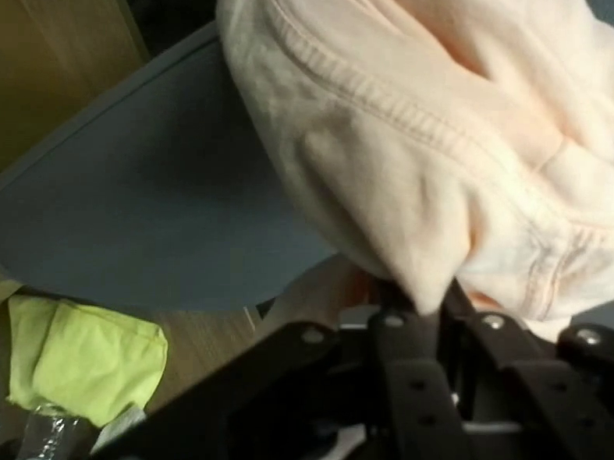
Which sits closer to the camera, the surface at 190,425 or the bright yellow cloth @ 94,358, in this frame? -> Pretty sure it's the surface at 190,425.
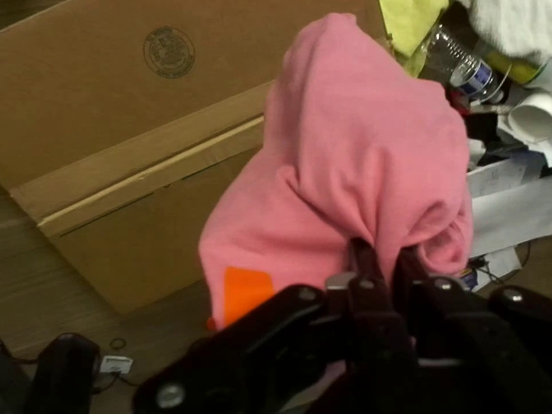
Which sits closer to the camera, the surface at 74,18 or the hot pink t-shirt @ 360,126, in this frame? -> Pretty sure it's the hot pink t-shirt @ 360,126.
